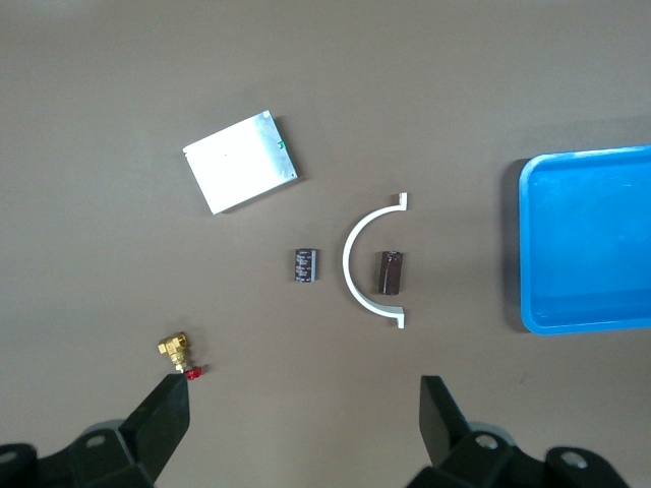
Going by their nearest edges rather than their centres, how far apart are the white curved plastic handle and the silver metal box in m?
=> 0.111 m
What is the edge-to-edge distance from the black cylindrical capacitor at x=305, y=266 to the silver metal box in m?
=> 0.092 m
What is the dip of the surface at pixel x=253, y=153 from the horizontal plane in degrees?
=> 1 degree
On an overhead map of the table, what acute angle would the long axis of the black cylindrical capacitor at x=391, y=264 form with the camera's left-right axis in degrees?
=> 87 degrees
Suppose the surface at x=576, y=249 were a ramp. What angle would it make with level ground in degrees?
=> 1 degree
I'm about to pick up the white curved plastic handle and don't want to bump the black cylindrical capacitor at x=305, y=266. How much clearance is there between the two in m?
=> 0.039 m
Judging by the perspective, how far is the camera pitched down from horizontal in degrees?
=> 83 degrees
